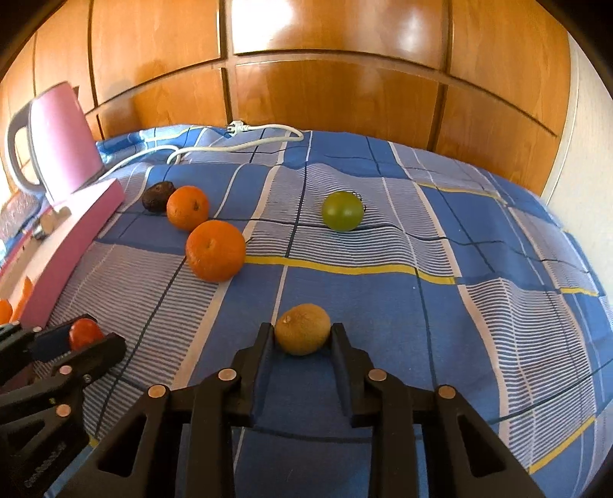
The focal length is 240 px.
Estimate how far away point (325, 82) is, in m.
0.311
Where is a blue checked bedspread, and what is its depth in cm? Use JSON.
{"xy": [458, 282], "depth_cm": 14.8}
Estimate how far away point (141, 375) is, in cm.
9.9
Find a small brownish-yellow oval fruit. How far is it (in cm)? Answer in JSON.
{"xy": [303, 329], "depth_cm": 10.7}
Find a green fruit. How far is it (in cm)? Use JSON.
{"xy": [341, 210], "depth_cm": 17.5}
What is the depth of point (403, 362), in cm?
11.0
